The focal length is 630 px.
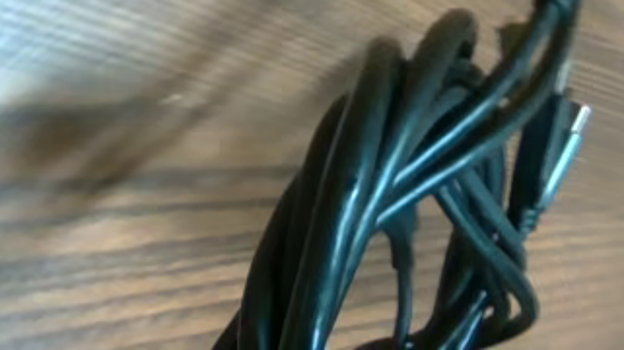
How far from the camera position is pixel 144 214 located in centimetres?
17.6

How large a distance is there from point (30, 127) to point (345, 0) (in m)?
0.114

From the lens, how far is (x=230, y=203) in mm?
196

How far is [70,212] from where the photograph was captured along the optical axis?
16.1 cm

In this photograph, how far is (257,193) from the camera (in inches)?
7.97

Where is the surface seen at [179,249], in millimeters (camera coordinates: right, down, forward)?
(-39, 22, 186)

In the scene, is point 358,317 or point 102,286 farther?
point 358,317

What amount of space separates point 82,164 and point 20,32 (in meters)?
0.036

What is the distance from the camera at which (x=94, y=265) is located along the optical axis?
0.549 ft

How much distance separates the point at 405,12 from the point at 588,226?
0.206 meters

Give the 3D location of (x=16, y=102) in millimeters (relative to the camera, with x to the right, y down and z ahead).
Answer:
(-71, -18, 148)

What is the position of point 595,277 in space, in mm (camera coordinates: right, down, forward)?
(173, 62, 392)

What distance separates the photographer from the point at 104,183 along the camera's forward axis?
0.166 meters

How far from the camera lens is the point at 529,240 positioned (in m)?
0.329

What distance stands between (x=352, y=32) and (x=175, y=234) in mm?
94

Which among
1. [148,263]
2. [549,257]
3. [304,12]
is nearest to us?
[148,263]

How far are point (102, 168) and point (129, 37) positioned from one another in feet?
0.116

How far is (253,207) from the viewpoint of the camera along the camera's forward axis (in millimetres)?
202

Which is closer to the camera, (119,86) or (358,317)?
(119,86)

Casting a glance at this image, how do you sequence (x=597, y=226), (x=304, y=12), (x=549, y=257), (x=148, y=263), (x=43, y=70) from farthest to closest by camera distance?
(x=597, y=226), (x=549, y=257), (x=304, y=12), (x=148, y=263), (x=43, y=70)

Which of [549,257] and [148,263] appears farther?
[549,257]

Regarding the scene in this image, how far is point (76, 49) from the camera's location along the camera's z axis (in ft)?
0.513

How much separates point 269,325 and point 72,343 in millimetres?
103
